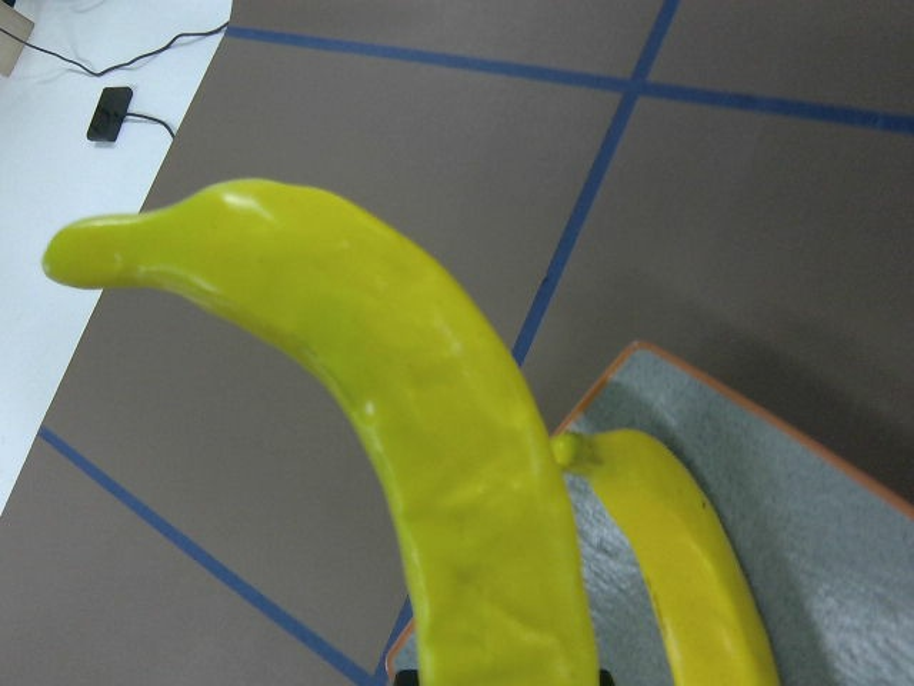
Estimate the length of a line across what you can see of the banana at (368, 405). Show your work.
Physical size ~ 12.7 cm
Edges: (182, 202), (596, 654)
Size in the image = sqrt((596 - 182)**2 + (654 - 202)**2) = 613 px
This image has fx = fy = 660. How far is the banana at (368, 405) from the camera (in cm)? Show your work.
Depth = focal length * physical size / size in the image = 660 * 12.7 / 613 = 13.7 cm
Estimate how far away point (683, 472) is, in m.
0.28
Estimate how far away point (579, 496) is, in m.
0.32
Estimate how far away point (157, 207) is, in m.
0.59
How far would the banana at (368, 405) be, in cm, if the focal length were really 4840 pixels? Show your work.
Depth = focal length * physical size / size in the image = 4840 * 12.7 / 613 = 100.3 cm
